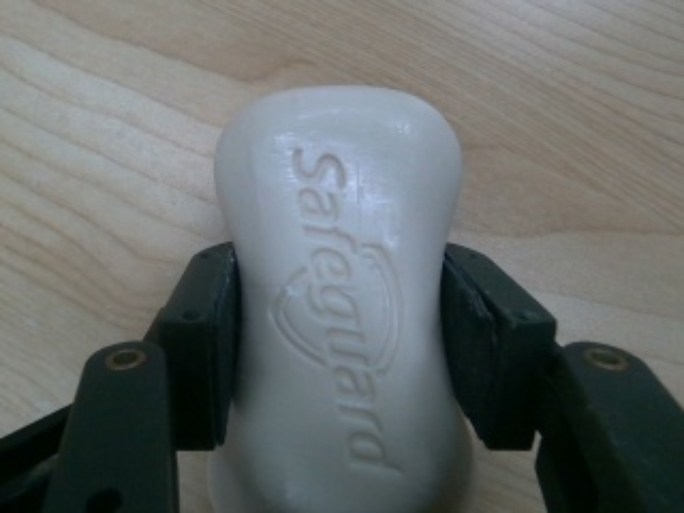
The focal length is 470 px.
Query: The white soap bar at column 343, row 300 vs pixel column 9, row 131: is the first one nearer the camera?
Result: yes
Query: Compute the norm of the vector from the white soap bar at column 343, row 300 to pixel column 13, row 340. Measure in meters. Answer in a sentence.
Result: The distance from the white soap bar at column 343, row 300 to pixel column 13, row 340 is 0.082 m.
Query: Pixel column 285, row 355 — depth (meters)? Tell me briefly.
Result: Pixel column 285, row 355 is at a depth of 0.081 m.
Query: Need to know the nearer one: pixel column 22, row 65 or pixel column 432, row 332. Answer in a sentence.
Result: When pixel column 22, row 65 and pixel column 432, row 332 are compared by distance to the camera, the closer is pixel column 432, row 332.
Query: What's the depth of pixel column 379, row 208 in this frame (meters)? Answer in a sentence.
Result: The estimated depth of pixel column 379, row 208 from the camera is 0.083 m.
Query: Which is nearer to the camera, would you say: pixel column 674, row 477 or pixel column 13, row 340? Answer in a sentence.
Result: Comparing how far pixel column 674, row 477 and pixel column 13, row 340 are from the camera, the nearer is pixel column 674, row 477.
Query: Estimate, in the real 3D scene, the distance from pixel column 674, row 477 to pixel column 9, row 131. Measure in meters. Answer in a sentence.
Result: A straight line from pixel column 674, row 477 to pixel column 9, row 131 would be 0.146 m long.
